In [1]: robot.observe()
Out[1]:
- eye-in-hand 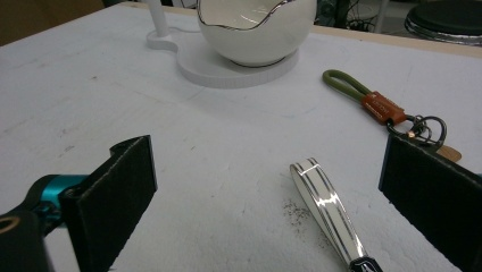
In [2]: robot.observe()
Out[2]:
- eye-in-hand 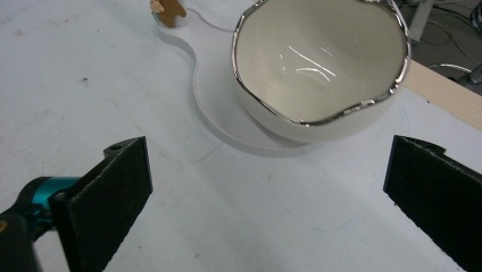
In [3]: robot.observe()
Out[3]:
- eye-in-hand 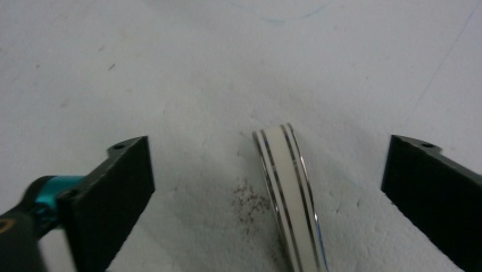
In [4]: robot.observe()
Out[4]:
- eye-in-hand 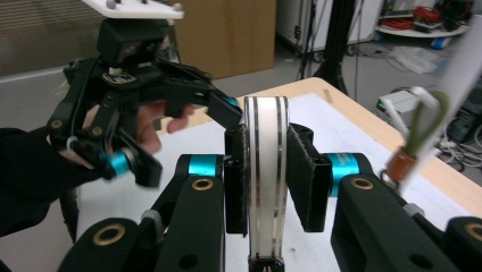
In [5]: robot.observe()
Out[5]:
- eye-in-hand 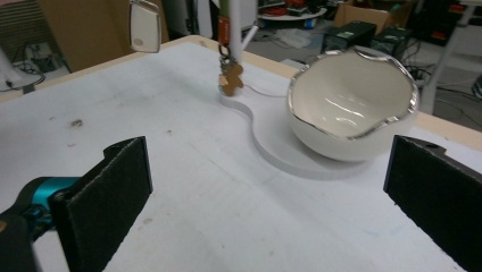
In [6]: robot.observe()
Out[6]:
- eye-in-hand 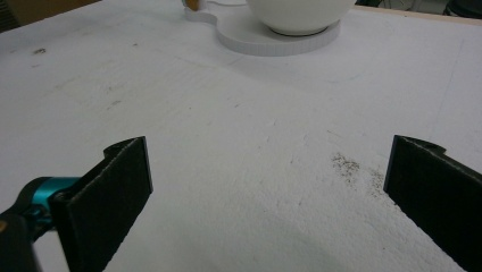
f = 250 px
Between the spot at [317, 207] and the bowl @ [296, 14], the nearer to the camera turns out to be the spot at [317, 207].
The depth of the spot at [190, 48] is 32.8 centimetres.
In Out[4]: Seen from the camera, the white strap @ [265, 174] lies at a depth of 9.2 centimetres.
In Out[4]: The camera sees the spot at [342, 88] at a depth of 140.3 centimetres.
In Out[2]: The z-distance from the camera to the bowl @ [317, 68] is 24.4 centimetres.
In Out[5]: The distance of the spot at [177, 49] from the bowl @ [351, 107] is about 45.9 centimetres.
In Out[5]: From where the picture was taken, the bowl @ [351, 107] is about 31.7 centimetres away.
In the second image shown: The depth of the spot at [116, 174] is 7.1 centimetres.
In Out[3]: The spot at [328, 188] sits 11.8 centimetres from the camera.
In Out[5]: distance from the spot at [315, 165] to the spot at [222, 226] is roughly 12.3 centimetres
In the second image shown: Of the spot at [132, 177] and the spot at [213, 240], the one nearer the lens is the spot at [132, 177].
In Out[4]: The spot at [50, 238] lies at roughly 106.5 centimetres from the camera.
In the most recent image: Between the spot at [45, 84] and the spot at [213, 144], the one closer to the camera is the spot at [213, 144].
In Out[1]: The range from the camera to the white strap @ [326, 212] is 15.9 centimetres.
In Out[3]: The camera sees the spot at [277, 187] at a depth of 10.9 centimetres.
